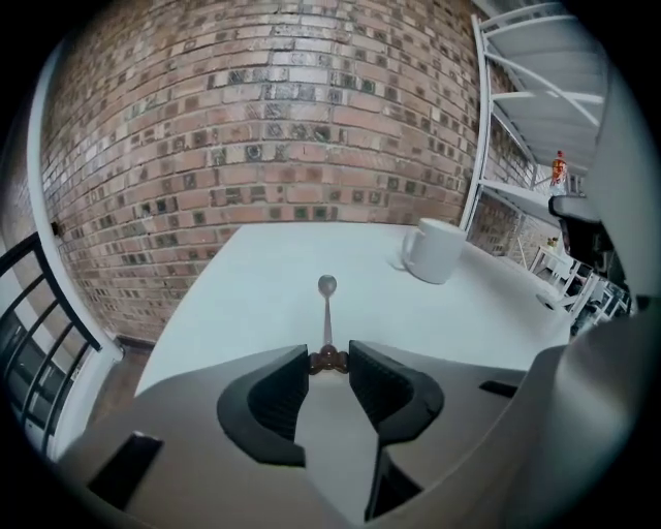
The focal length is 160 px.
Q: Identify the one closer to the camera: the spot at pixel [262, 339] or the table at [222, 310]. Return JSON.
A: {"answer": "spot at pixel [262, 339]"}
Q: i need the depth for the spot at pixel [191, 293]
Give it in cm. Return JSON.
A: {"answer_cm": 17.8}
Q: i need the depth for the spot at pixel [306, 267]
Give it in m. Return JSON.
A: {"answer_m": 0.264}
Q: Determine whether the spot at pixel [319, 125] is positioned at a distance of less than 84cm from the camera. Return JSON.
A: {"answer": true}
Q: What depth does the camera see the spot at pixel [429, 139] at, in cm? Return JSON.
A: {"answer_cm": 43.0}
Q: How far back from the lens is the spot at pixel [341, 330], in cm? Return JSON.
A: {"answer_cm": 15.9}
